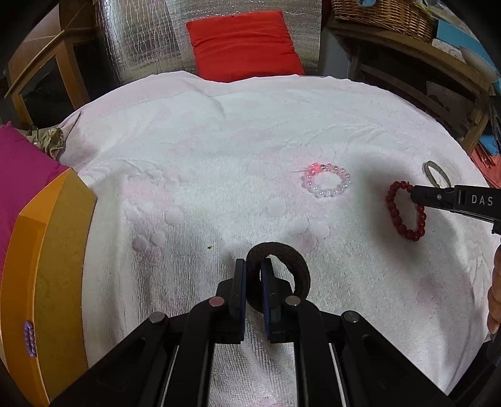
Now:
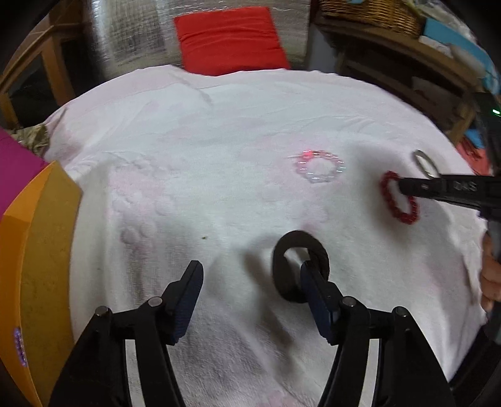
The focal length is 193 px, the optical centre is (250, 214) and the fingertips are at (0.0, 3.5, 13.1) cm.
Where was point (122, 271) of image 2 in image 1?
[132, 277]
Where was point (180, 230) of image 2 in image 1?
[187, 240]
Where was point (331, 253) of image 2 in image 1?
[329, 269]
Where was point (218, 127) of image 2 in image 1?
[228, 138]
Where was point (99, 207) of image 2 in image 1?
[112, 214]
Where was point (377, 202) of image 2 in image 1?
[382, 218]
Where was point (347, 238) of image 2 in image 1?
[348, 255]
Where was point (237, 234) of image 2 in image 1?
[241, 247]
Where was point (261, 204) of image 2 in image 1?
[266, 219]
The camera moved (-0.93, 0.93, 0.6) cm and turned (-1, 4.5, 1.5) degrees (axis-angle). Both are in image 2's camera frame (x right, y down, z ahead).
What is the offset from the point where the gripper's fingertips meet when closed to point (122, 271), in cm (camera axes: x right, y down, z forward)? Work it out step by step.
Match in image 1: (132, 277)
Lens distortion: too large to triangulate
Depth by eye ≈ 12.6 cm
Right of the camera ≈ -10.3 cm
Down from the camera ≈ 4.6 cm
From the fingertips = (right, down, depth) − fingertips = (-10.3, 4.6, 12.6) − (0.0, 3.5, 13.1) = (-10.3, 1.1, -0.5) cm
Between the fingers? no
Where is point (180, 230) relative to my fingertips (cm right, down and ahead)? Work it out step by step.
Match in image 1: (187, 240)
Lens distortion: small
Without the rotation = (187, 240) rotated by (1, -4.5, -1.5) degrees = (171, 239)
Shift in x = 171 − 180 = -9 px, too small to triangulate
Depth by eye ≈ 15.2 cm
Right of the camera ≈ -5.8 cm
Down from the camera ≈ 1.3 cm
From the fingertips = (right, down, depth) − fingertips = (-5.8, 1.3, 15.2) − (0.0, 3.5, 13.1) = (-5.8, -2.2, 2.1) cm
Between the fingers? no
